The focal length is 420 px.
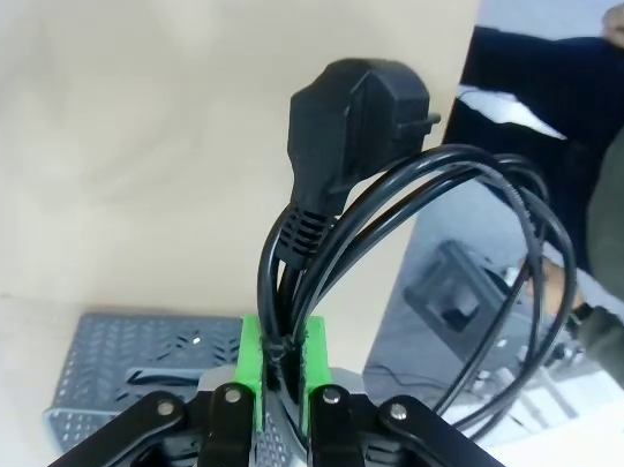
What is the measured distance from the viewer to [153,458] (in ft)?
0.288

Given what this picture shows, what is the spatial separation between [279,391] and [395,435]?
0.053 meters

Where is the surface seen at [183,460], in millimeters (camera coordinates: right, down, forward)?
(-33, 59, 95)

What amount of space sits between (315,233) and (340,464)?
0.221ft

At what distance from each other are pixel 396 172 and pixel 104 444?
10.6 centimetres

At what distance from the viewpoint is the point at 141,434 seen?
0.084 m

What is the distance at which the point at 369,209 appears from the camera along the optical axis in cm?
12.1

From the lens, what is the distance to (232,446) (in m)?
0.082

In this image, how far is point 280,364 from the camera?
131mm

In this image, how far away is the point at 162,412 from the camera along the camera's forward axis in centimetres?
9.2

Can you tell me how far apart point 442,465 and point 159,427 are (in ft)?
0.212

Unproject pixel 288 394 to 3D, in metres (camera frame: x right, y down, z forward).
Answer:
(-0.008, 0.054, 0.134)

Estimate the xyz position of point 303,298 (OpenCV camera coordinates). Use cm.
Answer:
(-0.2, 2.0, 12.7)

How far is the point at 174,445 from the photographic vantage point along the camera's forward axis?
90mm

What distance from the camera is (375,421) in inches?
3.81

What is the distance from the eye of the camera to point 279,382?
0.437 feet
